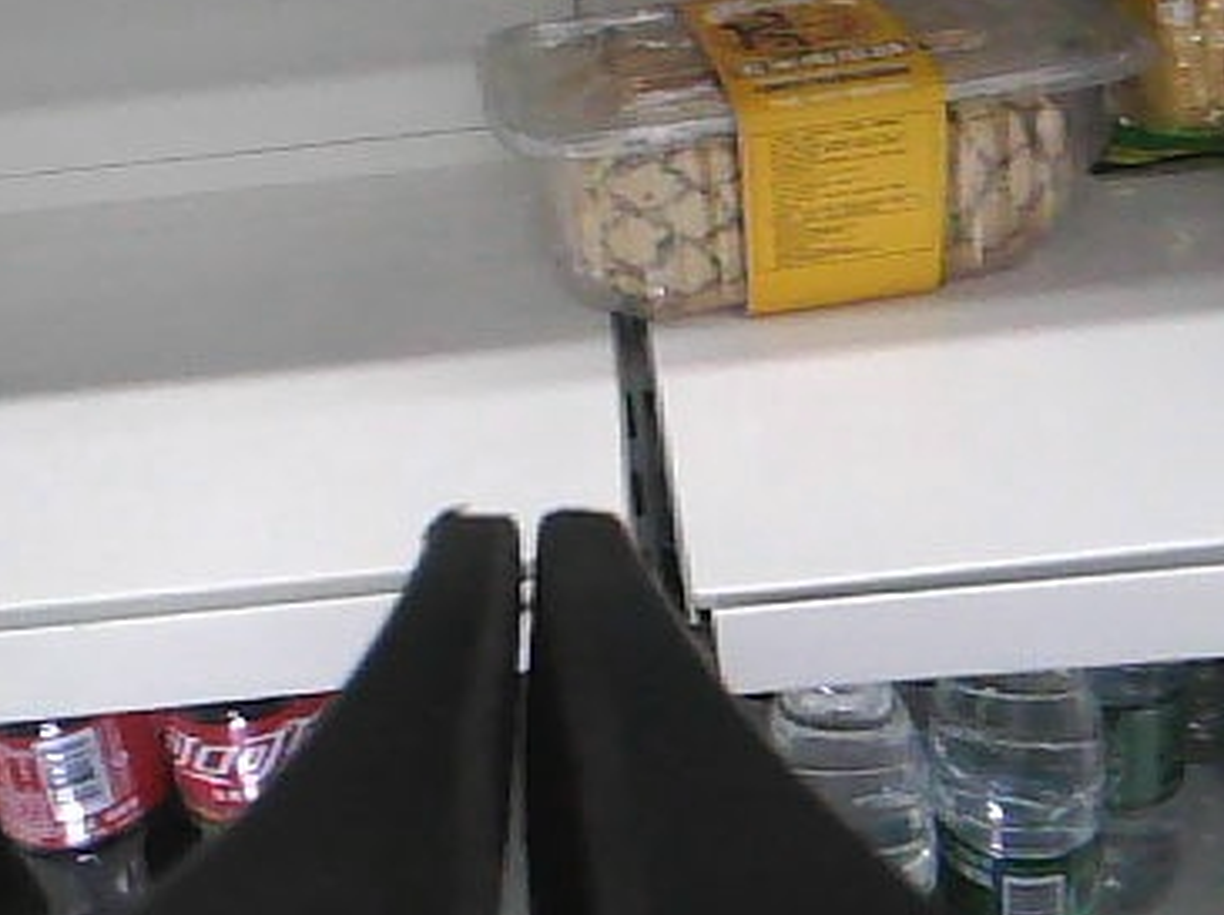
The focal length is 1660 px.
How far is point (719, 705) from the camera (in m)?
0.090
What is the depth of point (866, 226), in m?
0.605
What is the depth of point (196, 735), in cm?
64.8
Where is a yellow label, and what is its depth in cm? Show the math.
Pixel: (833, 85)
Edge pixels: (741, 156), (943, 126)
Size in pixels = sqrt((943 - 741)^2 + (156 - 126)^2) = 204 px
Actual size: about 7.2 cm
Distance = focal length * actual size / size in pixels = 1660 * 7.2 / 204 = 58.6 cm
